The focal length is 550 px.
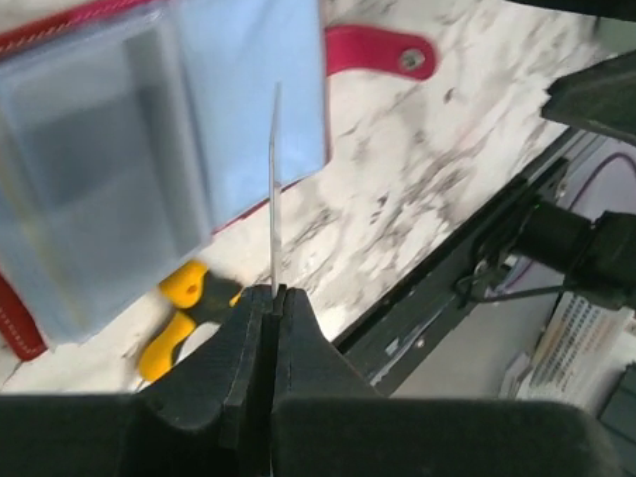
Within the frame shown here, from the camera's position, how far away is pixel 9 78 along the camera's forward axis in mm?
134

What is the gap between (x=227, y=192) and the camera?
0.22 metres

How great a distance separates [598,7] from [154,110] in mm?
152

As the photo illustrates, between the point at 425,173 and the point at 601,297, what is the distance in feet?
0.83

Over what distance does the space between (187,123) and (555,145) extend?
0.52 meters

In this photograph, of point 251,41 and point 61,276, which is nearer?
point 61,276

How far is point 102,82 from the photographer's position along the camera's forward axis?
6.11 inches

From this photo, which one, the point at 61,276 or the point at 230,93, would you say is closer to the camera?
the point at 61,276

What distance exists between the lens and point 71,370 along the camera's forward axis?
212 millimetres

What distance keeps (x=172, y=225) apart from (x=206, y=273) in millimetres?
34

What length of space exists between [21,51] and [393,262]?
0.30 metres

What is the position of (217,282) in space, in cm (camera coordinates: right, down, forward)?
(-4.3, 1.9, 23.5)

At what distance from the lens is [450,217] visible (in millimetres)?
445

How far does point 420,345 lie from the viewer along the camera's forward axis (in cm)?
51.2

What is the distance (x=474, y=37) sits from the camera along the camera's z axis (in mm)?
342

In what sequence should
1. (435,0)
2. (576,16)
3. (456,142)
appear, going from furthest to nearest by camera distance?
(576,16) → (456,142) → (435,0)

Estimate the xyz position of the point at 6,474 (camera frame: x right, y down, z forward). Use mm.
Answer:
(-17, 13, 30)

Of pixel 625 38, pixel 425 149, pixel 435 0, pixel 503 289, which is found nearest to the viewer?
pixel 435 0

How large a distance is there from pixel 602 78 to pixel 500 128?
312mm

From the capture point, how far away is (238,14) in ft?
0.61

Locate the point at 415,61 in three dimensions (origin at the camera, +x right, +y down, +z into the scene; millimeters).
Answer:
(42, -76, 235)

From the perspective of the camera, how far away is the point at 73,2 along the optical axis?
0.497ft

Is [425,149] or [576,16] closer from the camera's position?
[425,149]
